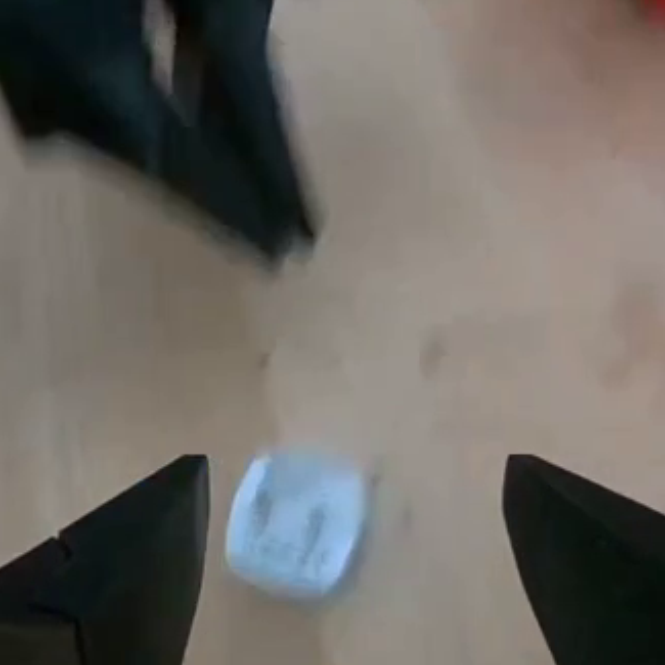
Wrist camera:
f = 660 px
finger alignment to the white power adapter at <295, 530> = Left 0.4 inches and down 1.2 inches
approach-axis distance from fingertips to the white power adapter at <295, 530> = 1.2 inches
